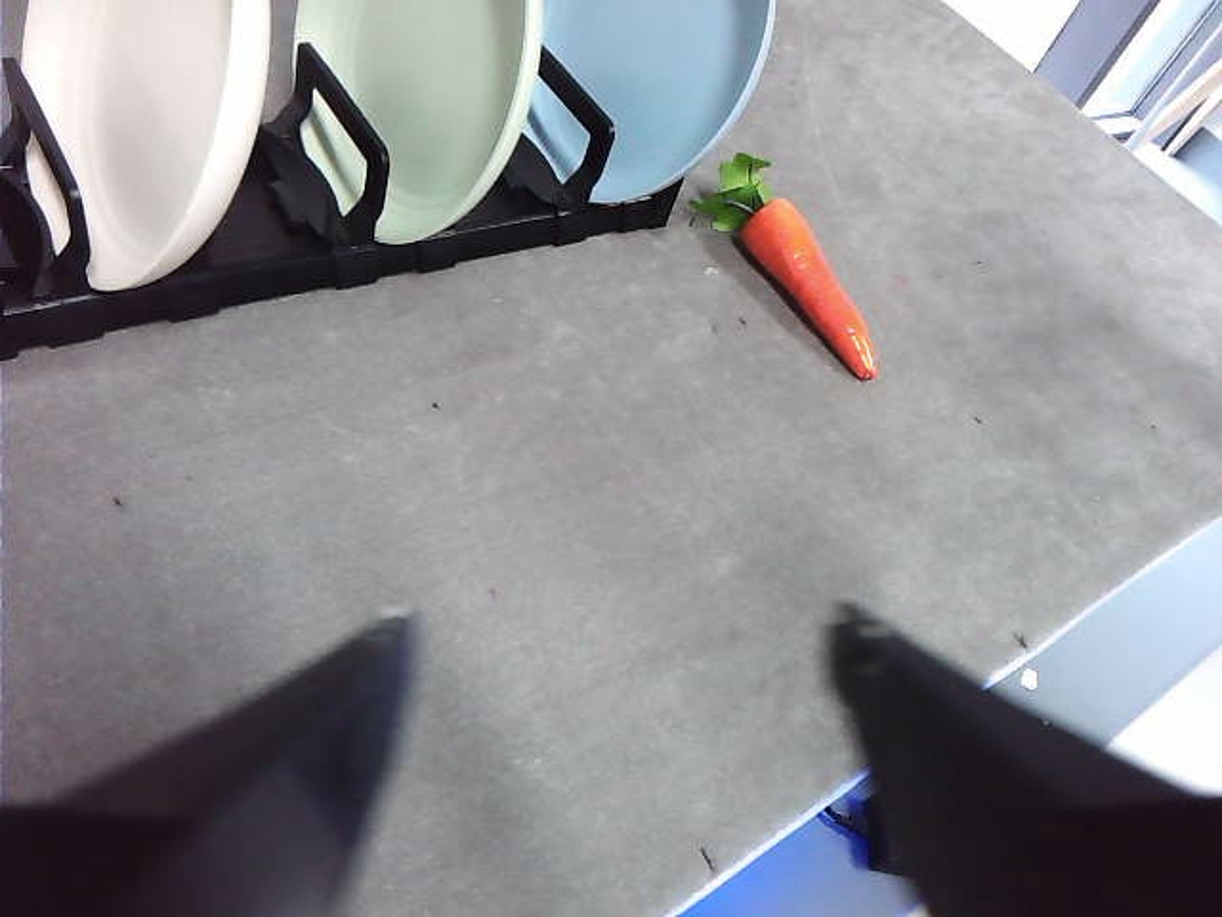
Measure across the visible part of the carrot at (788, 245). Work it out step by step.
Physical size ≈ 14.7 cm
Edge pixels: (721, 175), (867, 327)
Size in the image = √((867 - 721)² + (327 - 175)²) = 211 px
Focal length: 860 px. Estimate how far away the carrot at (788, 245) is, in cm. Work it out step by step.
Depth = focal length · physical size / size in the image = 860 · 14.7 / 211 = 59.9 cm
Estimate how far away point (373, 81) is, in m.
0.482
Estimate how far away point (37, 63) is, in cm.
41.3
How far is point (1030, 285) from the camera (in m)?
0.681
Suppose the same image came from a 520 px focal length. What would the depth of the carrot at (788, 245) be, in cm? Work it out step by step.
Depth = focal length · physical size / size in the image = 520 · 14.7 / 211 = 36.2 cm
